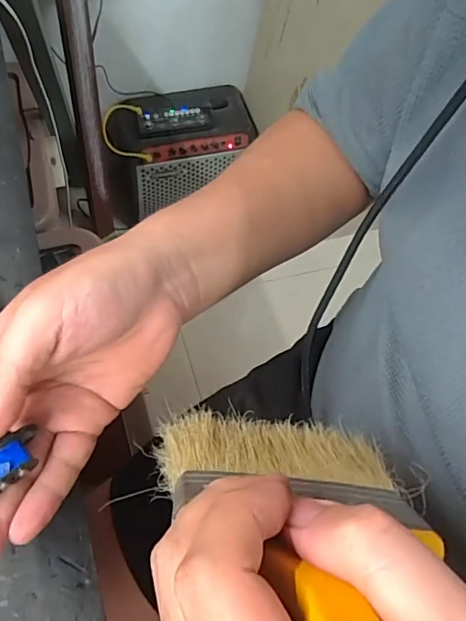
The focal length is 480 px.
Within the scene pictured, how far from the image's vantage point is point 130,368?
26.8cm

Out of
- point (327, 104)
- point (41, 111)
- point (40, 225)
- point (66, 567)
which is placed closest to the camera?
point (66, 567)

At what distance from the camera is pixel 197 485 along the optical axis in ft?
0.698

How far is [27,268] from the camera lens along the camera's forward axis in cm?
32.1

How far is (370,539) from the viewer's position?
0.152 meters

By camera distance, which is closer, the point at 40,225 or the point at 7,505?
the point at 7,505

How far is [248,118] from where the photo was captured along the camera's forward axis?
113.4 centimetres

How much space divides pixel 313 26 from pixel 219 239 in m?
0.727

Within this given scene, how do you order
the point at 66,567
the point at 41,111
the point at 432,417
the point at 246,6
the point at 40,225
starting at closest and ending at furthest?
the point at 66,567 < the point at 432,417 < the point at 40,225 < the point at 41,111 < the point at 246,6

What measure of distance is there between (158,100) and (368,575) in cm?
111.7

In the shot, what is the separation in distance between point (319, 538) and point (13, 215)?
0.982ft

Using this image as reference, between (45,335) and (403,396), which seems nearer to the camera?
(45,335)

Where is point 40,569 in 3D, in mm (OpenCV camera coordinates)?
(-104, 137, 250)

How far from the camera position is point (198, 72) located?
114.5 centimetres

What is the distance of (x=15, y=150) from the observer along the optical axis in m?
0.363

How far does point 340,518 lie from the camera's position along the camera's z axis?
160mm

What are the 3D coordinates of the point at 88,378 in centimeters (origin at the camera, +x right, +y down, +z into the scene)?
(-8.2, 3.7, 26.1)

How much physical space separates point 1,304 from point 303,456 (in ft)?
0.696

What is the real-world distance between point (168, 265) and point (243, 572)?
0.174m

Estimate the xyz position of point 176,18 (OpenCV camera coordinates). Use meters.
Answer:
(-0.123, -0.618, 0.986)

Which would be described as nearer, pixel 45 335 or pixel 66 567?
pixel 45 335

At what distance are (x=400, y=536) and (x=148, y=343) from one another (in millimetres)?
156

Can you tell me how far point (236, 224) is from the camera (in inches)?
12.67
